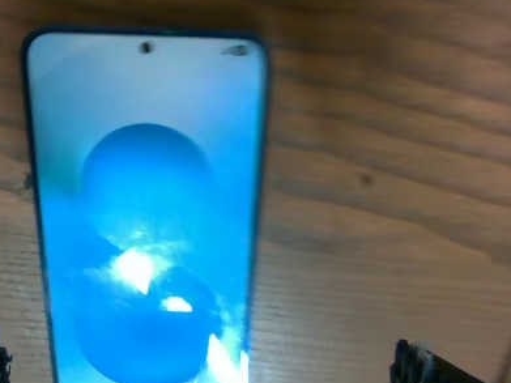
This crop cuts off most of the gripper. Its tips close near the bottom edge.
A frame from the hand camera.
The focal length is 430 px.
1. The phone at 144,97: lateral and vertical shift needed to align the TCP, in metres? Reply in plain English.
The move is 0.017 metres left and 0.049 metres up.
2. What's the approach-axis offset to the phone at 144,97 from the fingertips, in metres? Reply in plain English.
Estimated 0.063 metres.
